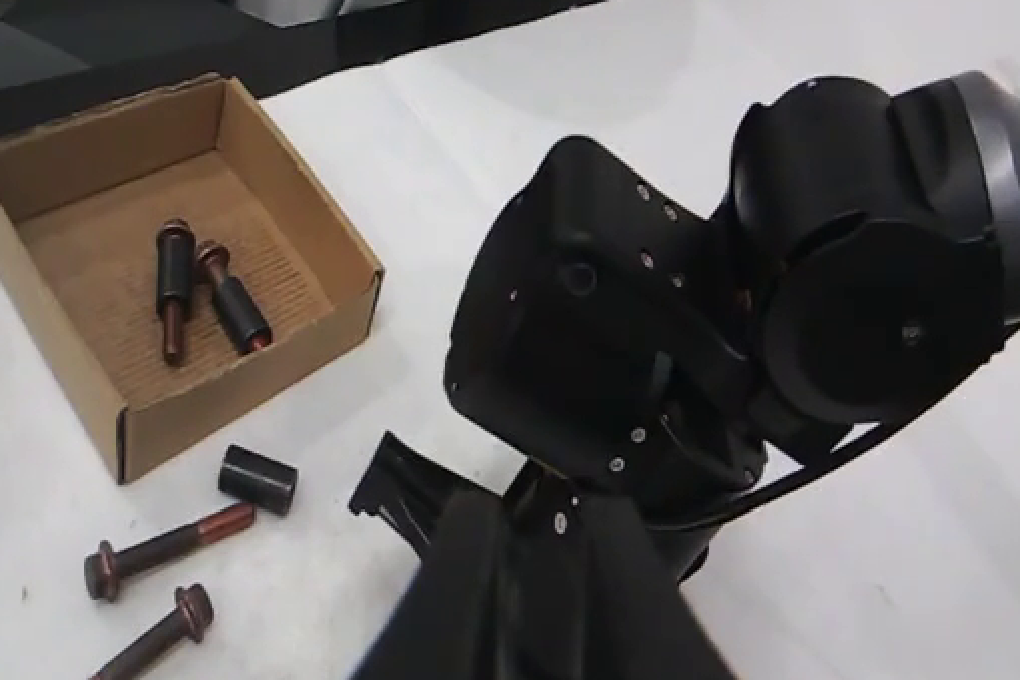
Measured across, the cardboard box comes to 0.148m.
